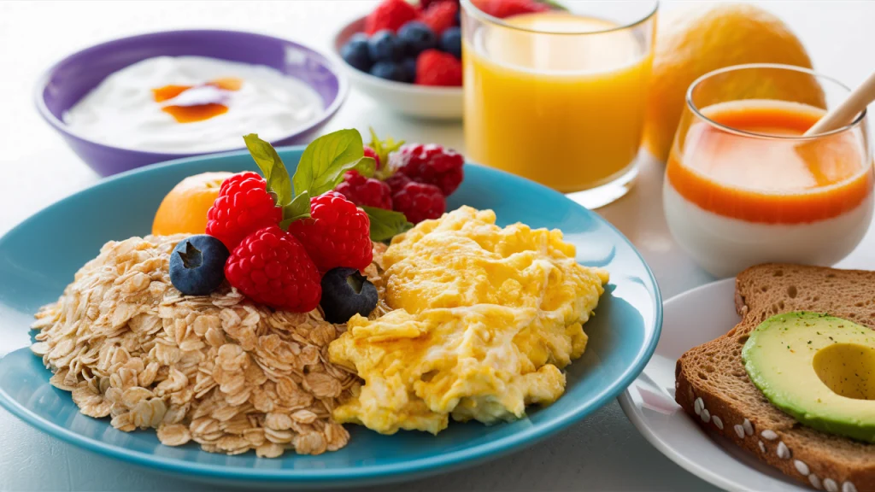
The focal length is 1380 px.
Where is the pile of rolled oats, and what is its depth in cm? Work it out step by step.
Location: (191, 357)
Edges: (39, 310), (336, 401)
Apparent size = sqrt((336 - 39)^2 + (401 - 310)^2) = 311 px
Actual size: about 10.1 cm
Distance from the camera = focal length * actual size / apparent size = 1380 * 10.1 / 311 = 44.8 cm
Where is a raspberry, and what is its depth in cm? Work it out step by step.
Location: (275, 271)
Edges: (236, 247), (320, 299)
Apparent size = sqrt((320 - 236)^2 + (299 - 247)^2) = 99 px
Actual size: about 3.2 cm
Distance from the camera = focal length * actual size / apparent size = 1380 * 3.2 / 99 = 44.6 cm
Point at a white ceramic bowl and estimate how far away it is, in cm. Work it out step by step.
Location: (401, 90)
Edges: (334, 48), (460, 119)
Apparent size = sqrt((460 - 334)^2 + (119 - 48)^2) = 145 px
Actual size: about 7.2 cm
Distance from the camera = focal length * actual size / apparent size = 1380 * 7.2 / 145 = 68.5 cm
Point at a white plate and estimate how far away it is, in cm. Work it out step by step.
Location: (672, 418)
Edges: (672, 297), (716, 485)
Apparent size = sqrt((716 - 672)^2 + (485 - 297)^2) = 193 px
Actual size: about 6.5 cm
Distance from the camera = focal length * actual size / apparent size = 1380 * 6.5 / 193 = 46.5 cm
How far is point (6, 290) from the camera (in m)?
0.50
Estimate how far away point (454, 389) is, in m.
0.43
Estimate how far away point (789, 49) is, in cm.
62.9
